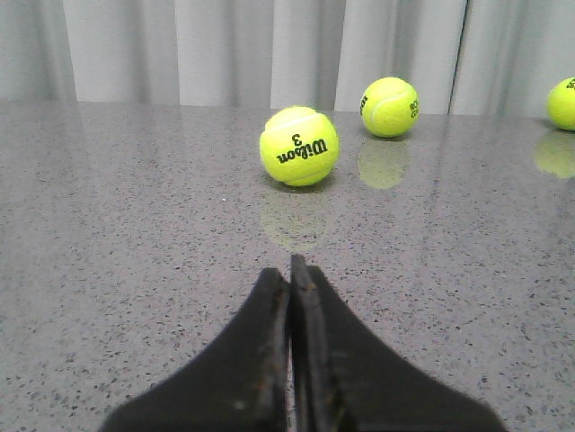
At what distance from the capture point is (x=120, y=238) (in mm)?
295

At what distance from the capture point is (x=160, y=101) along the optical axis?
25.29 inches

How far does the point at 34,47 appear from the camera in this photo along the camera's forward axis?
61.8cm

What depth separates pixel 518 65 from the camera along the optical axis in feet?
2.004

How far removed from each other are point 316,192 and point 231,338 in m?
0.289

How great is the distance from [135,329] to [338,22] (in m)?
0.493

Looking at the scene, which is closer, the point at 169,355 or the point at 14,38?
the point at 169,355

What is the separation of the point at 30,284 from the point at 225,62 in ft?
1.431

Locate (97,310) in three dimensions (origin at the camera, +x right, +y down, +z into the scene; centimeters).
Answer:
(-9.8, 5.9, 22.9)

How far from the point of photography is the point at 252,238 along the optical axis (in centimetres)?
29.6

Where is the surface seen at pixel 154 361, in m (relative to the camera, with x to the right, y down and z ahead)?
(-0.060, 0.074, 0.198)

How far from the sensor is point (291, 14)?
1.894ft

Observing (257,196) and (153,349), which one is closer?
(153,349)

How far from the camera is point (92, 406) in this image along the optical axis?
0.579 ft

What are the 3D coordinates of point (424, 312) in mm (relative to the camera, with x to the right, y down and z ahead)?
(71, 61, 231)

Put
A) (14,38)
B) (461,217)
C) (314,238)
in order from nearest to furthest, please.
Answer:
1. (314,238)
2. (461,217)
3. (14,38)

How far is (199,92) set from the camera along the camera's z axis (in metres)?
0.629

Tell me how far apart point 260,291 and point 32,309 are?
0.180m

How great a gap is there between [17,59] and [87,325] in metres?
0.553

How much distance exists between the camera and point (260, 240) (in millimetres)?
295

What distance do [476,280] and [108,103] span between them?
0.560 meters

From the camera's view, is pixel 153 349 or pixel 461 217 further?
pixel 461 217

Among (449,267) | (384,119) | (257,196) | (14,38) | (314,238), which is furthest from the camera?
(14,38)
